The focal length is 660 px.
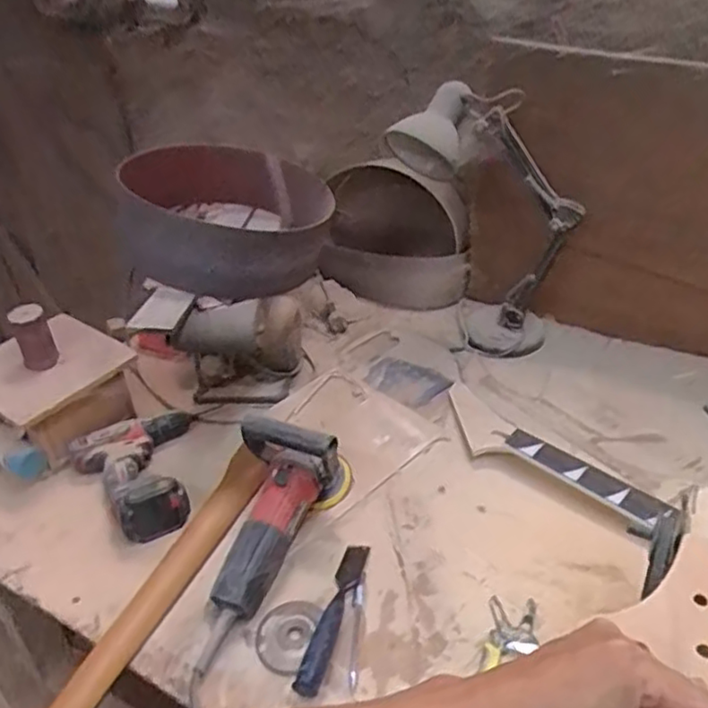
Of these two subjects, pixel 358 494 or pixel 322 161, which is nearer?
pixel 358 494

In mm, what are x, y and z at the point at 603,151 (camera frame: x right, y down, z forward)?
(356, -288, 944)

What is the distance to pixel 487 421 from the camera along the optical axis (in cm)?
102.6

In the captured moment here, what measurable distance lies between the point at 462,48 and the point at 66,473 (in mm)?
935

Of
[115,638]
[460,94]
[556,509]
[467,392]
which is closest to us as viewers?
[115,638]

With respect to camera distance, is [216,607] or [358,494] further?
[358,494]

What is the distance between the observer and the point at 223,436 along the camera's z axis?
1051 mm

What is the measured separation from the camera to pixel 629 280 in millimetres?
1075

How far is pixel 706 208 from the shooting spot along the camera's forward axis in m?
0.92

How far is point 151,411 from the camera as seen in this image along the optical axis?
3.541 ft

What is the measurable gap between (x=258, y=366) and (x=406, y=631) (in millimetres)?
492

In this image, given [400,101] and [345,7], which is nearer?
[345,7]

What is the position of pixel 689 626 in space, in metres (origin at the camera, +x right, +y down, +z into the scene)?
(0.221, 0.180, 0.436)

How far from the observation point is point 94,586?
82.3 cm

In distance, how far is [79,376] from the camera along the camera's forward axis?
3.137 feet

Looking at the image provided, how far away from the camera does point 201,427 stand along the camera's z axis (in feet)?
3.46

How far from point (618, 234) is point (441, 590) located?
0.59 meters

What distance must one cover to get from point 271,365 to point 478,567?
46.9 centimetres

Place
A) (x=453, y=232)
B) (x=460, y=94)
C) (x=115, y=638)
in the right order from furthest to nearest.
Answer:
(x=453, y=232) > (x=460, y=94) > (x=115, y=638)

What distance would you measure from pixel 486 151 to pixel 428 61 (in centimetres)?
29.3

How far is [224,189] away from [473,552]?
74.5 centimetres

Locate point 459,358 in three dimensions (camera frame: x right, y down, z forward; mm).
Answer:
(186, 7, 1166)

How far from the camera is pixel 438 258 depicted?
1266 mm
